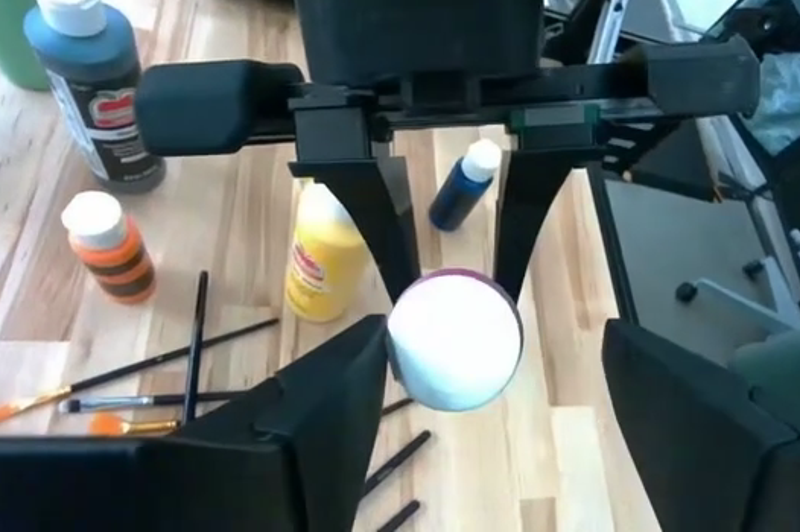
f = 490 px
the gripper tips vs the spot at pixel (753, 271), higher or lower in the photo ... lower
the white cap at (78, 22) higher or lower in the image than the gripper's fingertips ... higher
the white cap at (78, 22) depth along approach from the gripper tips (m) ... 0.188
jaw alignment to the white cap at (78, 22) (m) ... left: 0.210 / up: 0.087
